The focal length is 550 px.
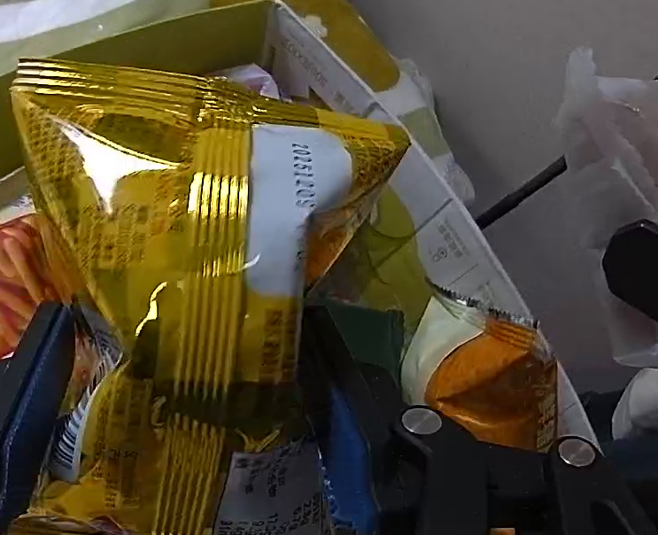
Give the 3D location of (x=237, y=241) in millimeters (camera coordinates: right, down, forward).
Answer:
(-15, -4, 88)

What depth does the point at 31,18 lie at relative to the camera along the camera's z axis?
0.585 meters

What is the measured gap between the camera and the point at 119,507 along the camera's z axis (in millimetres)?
88

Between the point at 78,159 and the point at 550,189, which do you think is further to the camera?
the point at 550,189

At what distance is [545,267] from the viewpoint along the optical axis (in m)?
0.788

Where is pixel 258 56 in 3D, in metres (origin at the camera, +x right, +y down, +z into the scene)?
(-0.039, -0.123, 0.301)

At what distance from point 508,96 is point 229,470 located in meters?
0.738

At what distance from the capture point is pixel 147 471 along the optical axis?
3.54 inches

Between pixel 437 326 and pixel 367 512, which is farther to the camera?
pixel 437 326

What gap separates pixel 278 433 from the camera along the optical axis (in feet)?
0.323

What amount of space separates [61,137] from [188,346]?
4.8 cm

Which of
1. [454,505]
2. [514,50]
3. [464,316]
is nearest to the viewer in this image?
[454,505]

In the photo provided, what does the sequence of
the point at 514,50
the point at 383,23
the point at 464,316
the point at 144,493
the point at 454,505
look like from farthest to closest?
1. the point at 383,23
2. the point at 514,50
3. the point at 464,316
4. the point at 144,493
5. the point at 454,505

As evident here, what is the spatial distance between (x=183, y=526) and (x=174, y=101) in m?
0.083

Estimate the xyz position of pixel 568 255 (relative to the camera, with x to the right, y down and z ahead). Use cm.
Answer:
(35.4, -0.5, 74.6)

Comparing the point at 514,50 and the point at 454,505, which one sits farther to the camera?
the point at 514,50

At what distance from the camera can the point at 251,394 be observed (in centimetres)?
9.3

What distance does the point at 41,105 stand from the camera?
0.310 feet

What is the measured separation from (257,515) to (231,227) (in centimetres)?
5.5

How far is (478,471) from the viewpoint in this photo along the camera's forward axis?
7.5 cm

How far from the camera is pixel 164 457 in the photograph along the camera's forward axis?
0.298ft

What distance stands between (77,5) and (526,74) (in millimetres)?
625
